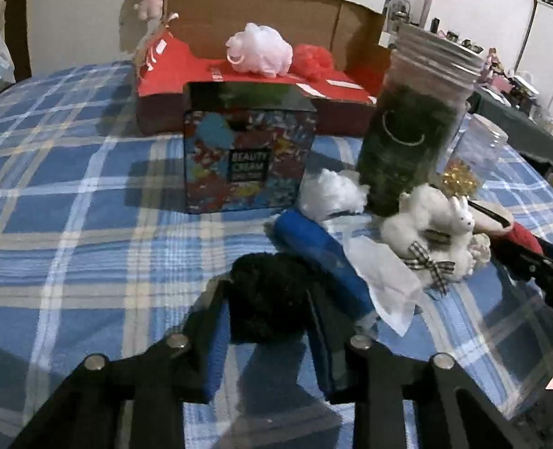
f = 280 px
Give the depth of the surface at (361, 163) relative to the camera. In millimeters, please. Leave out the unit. 188
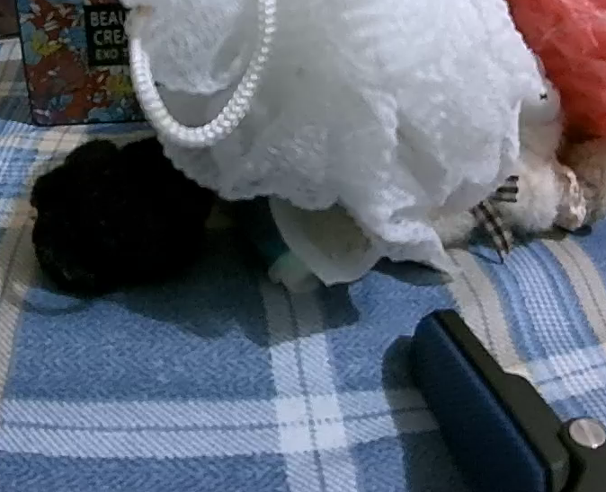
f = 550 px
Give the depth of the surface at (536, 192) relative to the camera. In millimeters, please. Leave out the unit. 142
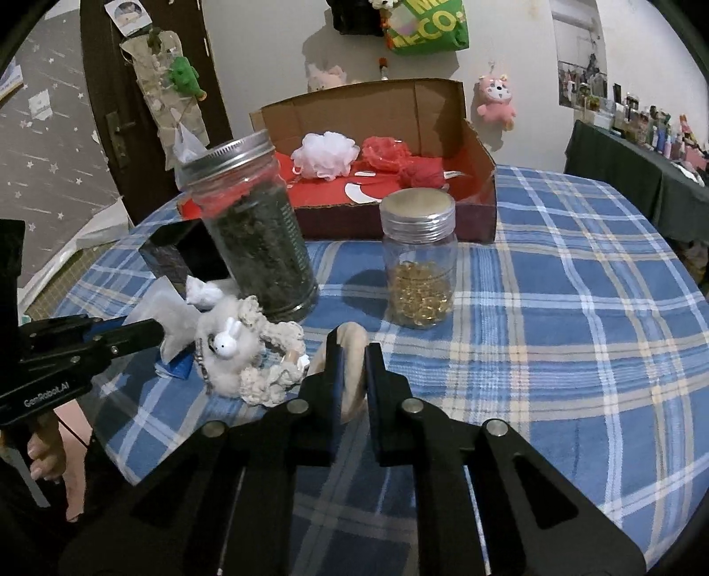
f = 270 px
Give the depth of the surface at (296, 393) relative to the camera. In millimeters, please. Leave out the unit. 147
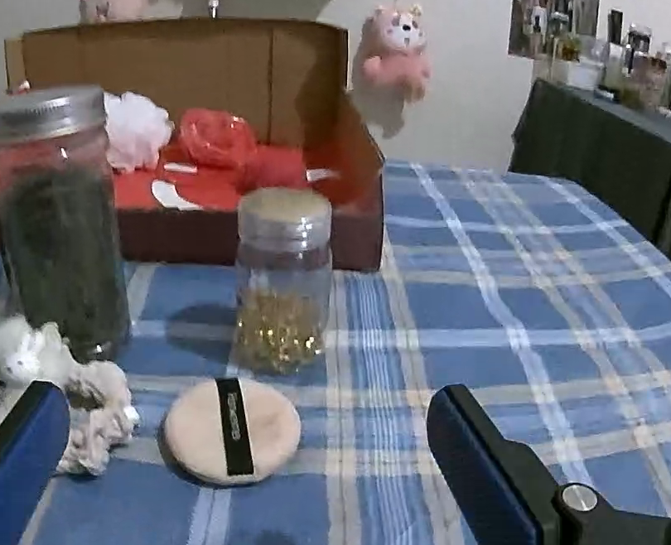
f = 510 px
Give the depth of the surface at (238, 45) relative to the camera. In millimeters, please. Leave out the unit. 482
